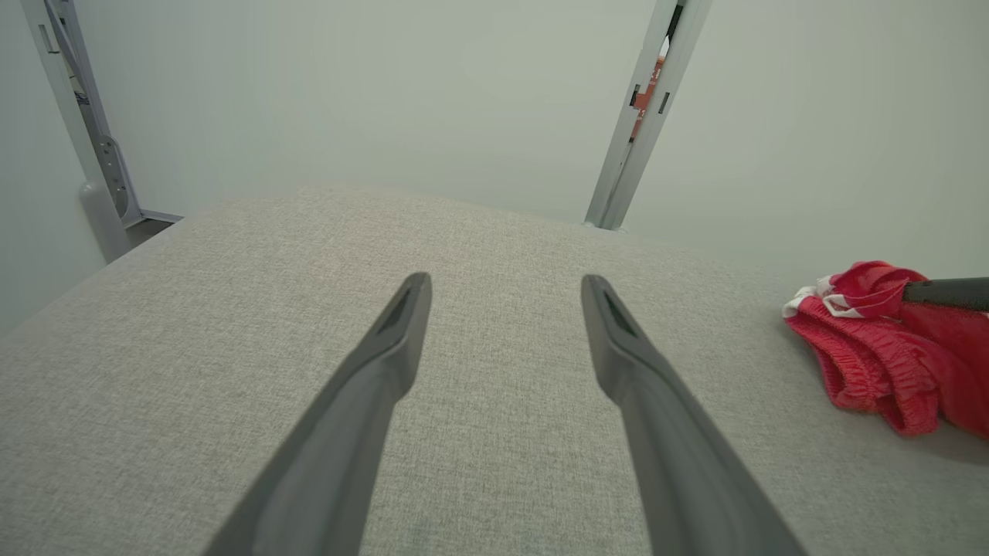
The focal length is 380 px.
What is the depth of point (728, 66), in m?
0.60
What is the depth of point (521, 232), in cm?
39.7
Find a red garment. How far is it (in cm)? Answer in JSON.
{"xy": [901, 350], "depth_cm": 23.2}
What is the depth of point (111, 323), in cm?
22.3
